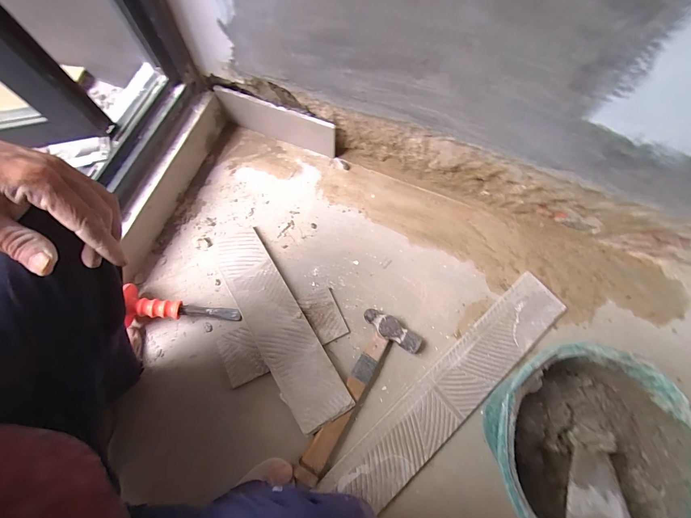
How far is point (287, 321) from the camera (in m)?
0.578
